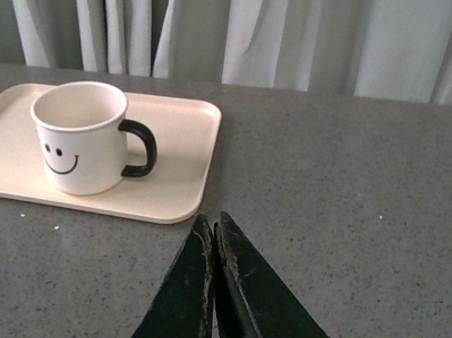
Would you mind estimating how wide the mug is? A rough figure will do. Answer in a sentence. The span of the mug from edge to edge is 10 cm.
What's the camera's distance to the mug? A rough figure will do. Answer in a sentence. In this image, the depth of the mug is roughly 50 cm.
